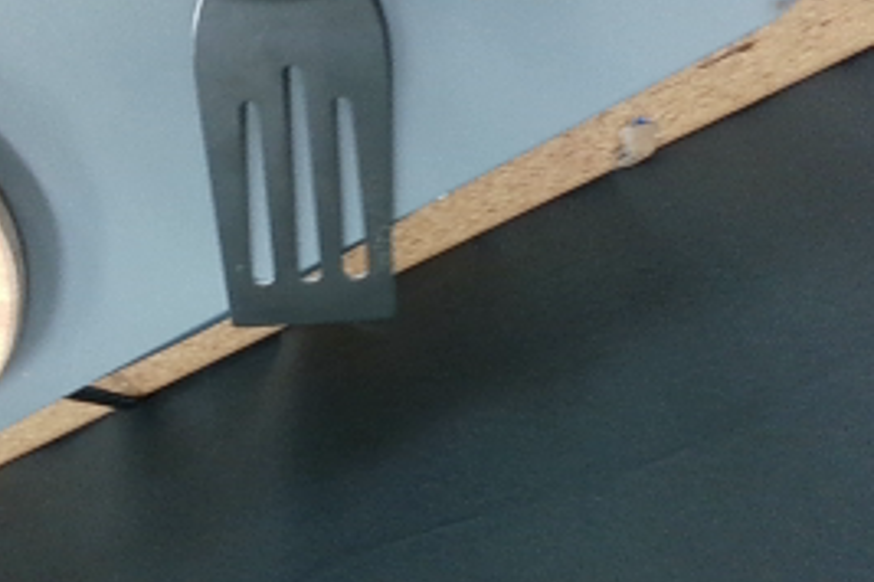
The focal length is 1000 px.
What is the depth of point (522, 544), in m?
0.343
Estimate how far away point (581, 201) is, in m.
0.501
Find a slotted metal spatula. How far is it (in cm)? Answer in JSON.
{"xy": [292, 53], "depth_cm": 21.6}
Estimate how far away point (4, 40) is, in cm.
21.6
